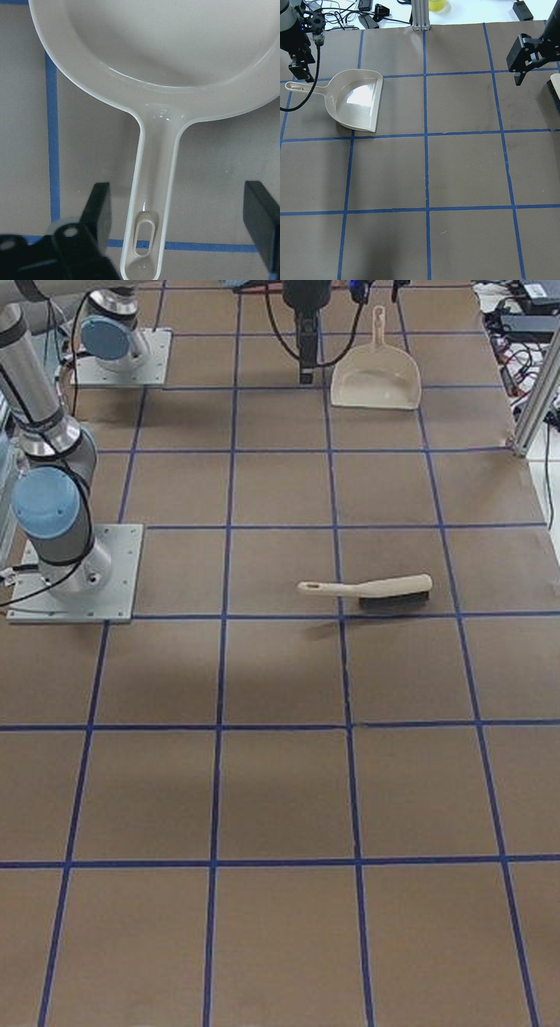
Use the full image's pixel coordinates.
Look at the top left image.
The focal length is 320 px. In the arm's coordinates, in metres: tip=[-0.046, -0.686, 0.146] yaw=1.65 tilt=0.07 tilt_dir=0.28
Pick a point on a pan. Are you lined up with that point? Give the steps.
Pan: at (183, 13)
Spot straight below the gripper: (170, 131)
Error right in the image ≈ 0.013 m
Error up in the image ≈ 0.089 m
Image right, in the arm's axes = (cos(yaw), sin(yaw)) = (cos(1.65), sin(1.65)) = (-0.079, 0.997)
Image up, in the arm's axes = (-sin(yaw), cos(yaw)) = (-0.997, -0.079)
Move = error right * image right + error up * image up = 0.013 * (-0.079, 0.997) + 0.089 * (-0.997, -0.079) = (-0.090, 0.006) m
New position = tip + move = (-0.046, -0.686) + (-0.090, 0.006) = (-0.136, -0.680) m
Distance to move = sqrt((-0.090)^2 + 0.006^2) = 0.090 m
Lined up (within 0.02 m)? 0.090 >= 0.02, so no
